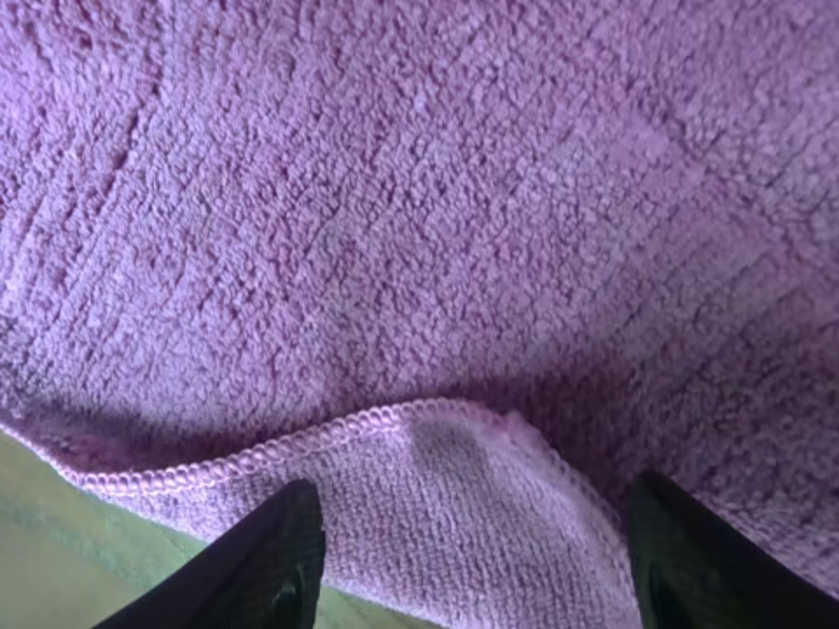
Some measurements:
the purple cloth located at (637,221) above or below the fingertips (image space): above
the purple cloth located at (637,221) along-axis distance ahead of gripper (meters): 0.03
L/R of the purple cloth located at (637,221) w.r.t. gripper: right
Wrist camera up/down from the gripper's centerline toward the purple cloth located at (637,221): up
